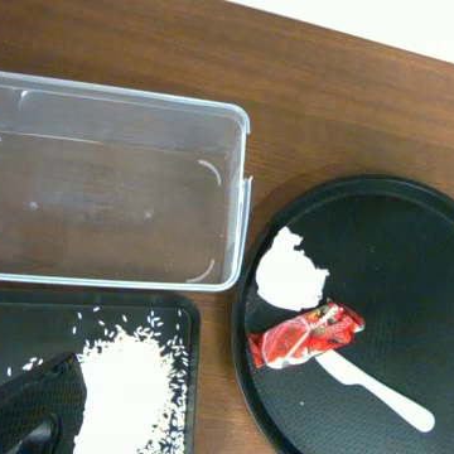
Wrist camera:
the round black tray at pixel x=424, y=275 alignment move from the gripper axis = right by 16.8cm, down by 20.6cm
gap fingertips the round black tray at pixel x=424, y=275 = 44.8cm
